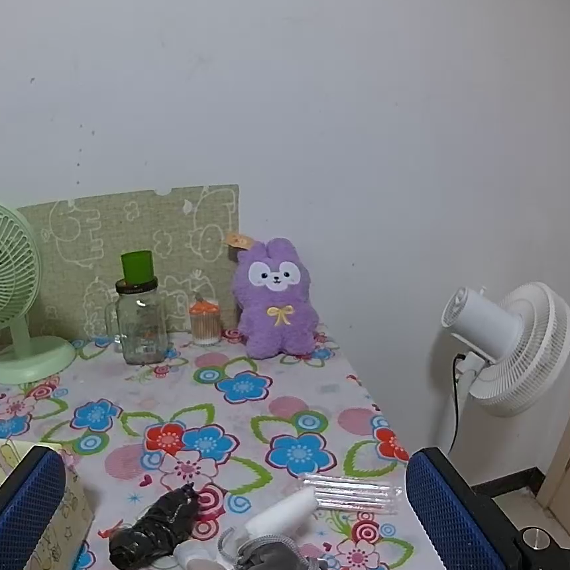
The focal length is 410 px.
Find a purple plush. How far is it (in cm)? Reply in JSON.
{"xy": [276, 301], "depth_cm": 68.4}
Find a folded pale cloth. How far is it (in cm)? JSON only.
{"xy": [203, 566], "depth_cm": 26.1}
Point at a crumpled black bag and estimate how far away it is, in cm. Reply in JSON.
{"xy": [157, 526], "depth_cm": 32.3}
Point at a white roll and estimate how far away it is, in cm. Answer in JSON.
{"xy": [283, 513], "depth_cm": 27.6}
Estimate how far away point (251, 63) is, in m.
0.634
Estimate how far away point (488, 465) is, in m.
1.076
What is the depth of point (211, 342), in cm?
75.8
